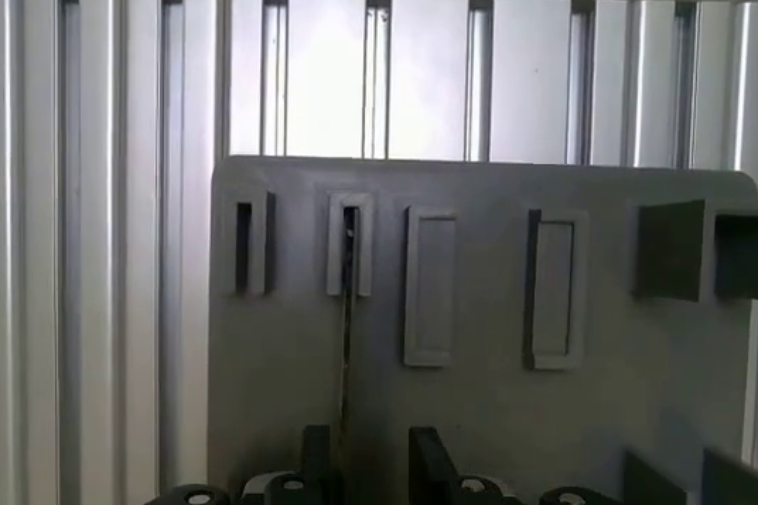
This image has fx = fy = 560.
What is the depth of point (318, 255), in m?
0.21
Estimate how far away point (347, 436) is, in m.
0.21
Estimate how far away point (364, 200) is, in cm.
18.6
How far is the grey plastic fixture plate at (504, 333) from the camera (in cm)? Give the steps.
Actual size ≈ 20.6 cm
Edge pixels: (210, 371), (744, 386)
Apparent size = √((744 - 210)² + (386 - 371)²) = 534 px
Depth = focal length · actual size / apparent size = 560 · 20.6 / 534 = 21.6 cm
